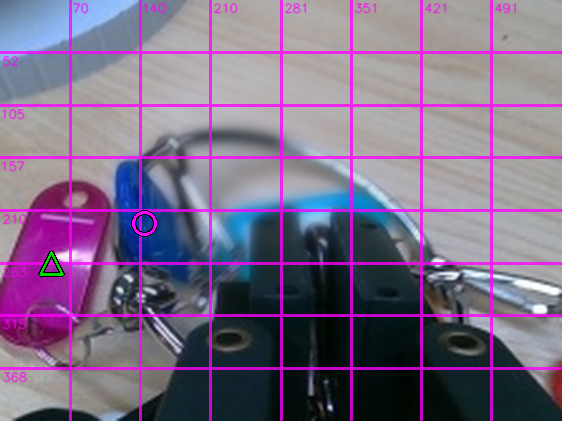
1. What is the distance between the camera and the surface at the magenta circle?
roughly 12 cm
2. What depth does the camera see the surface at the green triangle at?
roughly 13 cm
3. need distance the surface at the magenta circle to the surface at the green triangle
roughly 3 cm
